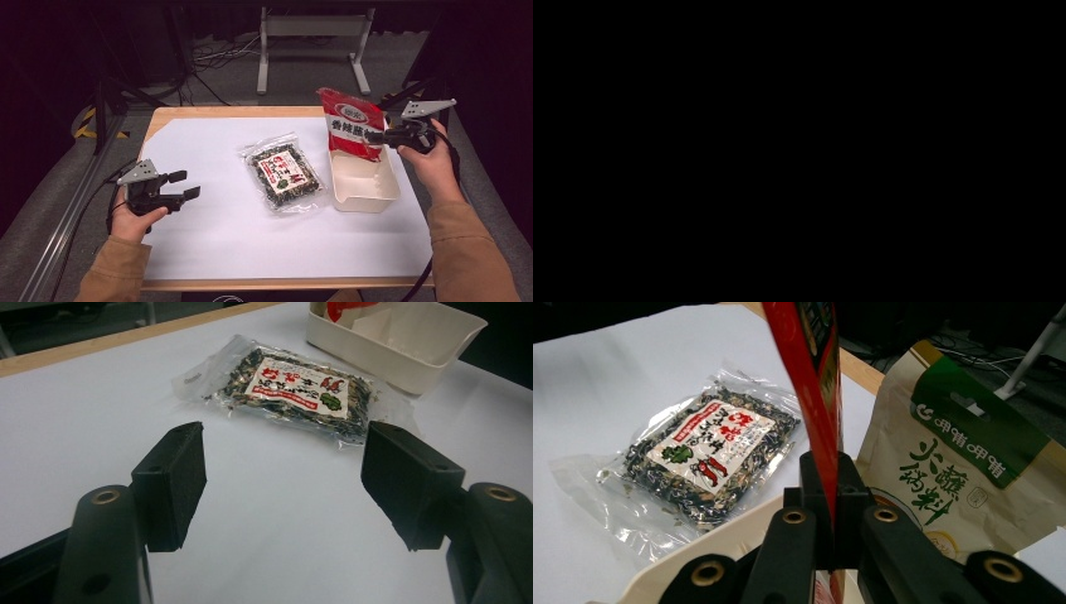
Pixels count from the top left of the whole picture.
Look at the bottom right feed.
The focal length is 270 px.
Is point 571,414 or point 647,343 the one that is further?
point 647,343

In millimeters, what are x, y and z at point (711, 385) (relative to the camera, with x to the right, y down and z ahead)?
(-129, -99, 403)

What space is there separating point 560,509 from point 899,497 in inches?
13.23

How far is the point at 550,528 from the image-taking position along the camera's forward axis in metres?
0.269

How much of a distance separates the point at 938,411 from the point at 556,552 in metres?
0.345

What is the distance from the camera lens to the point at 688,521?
0.263 metres

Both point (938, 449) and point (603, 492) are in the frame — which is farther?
point (603, 492)

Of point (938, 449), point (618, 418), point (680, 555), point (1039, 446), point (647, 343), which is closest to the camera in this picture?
point (1039, 446)

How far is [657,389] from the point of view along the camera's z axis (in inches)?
16.10

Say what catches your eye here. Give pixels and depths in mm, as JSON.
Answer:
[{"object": "beige pouch", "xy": [959, 465], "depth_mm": 167}]

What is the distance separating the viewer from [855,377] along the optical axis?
0.448m

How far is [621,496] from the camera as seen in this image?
288mm

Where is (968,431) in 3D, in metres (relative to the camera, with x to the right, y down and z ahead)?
(0.095, -0.012, 0.152)

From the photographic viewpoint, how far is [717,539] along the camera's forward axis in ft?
0.709

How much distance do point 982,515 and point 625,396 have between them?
450 millimetres

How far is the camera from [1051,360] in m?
1.548

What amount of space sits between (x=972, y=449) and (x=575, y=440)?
0.428 m

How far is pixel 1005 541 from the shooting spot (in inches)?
6.07
